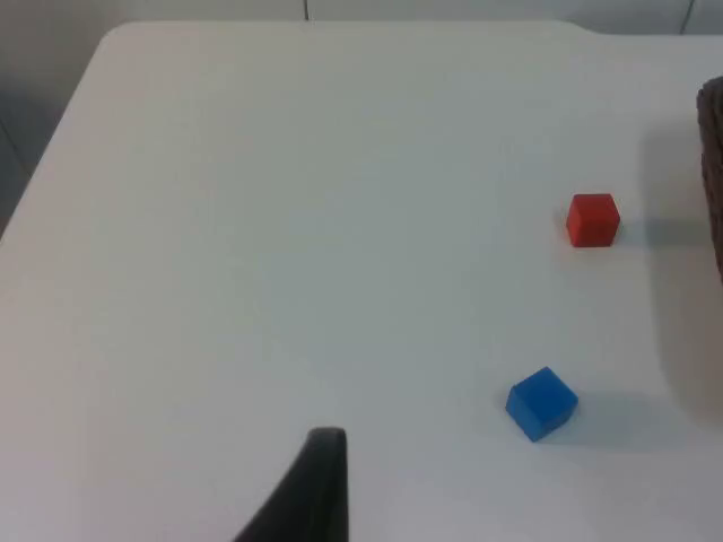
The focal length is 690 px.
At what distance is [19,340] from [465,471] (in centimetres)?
31.9

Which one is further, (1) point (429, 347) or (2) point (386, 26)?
(2) point (386, 26)

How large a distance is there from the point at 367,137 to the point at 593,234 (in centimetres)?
22.0

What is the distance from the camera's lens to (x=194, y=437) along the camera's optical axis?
438 millimetres

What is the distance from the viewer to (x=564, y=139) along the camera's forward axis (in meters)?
0.614

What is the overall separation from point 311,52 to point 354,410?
42.0 centimetres

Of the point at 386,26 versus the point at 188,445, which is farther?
the point at 386,26

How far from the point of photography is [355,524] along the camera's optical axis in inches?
15.74

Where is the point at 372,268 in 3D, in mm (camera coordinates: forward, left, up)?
(524, -5, 12)

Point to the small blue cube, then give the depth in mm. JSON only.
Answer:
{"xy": [541, 402], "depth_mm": 418}

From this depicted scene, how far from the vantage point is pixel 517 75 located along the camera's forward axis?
2.229ft

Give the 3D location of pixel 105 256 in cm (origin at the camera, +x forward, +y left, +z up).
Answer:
(53.8, 20.1, 2.1)

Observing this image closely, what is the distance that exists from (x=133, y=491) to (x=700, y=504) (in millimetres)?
331

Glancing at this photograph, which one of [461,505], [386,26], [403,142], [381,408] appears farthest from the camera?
[386,26]

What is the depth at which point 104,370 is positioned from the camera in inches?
18.54

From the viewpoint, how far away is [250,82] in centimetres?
68.2

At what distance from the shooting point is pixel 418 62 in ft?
2.290

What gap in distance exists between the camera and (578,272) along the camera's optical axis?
1.694 ft

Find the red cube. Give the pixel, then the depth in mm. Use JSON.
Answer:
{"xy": [593, 220], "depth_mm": 513}
